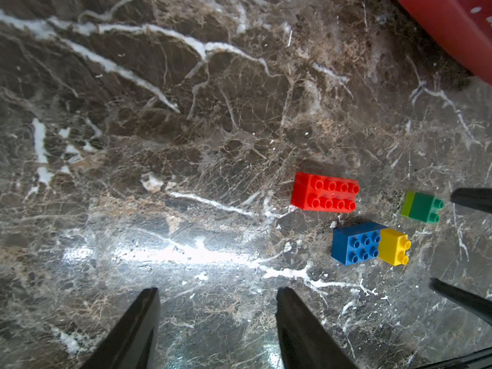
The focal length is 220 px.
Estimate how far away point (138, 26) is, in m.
0.147
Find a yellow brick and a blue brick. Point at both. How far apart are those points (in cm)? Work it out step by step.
Yellow brick: pixel (394, 244), depth ≈ 22.9 cm
Blue brick: pixel (349, 250), depth ≈ 23.1 cm
Gap in the image plane ≈ 4.7 cm
Depth gap = 23.1 - 22.9 = 0.2 cm
Total distance = √(gap in the image plane² + depth gap²) = √(4.7² + 0.2²) = 4.7 cm
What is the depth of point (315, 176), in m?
0.198
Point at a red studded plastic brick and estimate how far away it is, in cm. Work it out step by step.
Location: (323, 194)
Edges: (322, 211), (327, 177)
Size in the image = √((327 - 322)² + (211 - 177)²) = 34 px
Physical size ≈ 3.1 cm
Depth = focal length × physical size / size in the image = 220 × 3.1 / 34 = 20.1 cm
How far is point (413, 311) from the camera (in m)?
0.337
